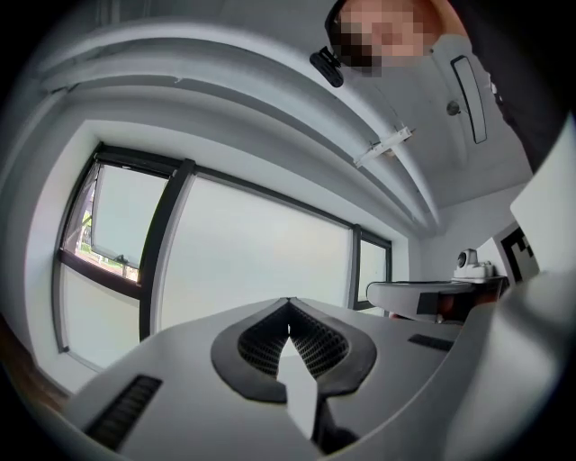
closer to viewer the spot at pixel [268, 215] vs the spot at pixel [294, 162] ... The spot at pixel [294, 162]
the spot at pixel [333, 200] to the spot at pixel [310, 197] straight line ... 184 millimeters
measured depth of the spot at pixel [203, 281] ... 741 millimeters
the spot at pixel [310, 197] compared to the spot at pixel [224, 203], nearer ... The spot at pixel [224, 203]
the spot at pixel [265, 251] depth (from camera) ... 965 millimeters
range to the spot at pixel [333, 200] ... 1012 millimeters
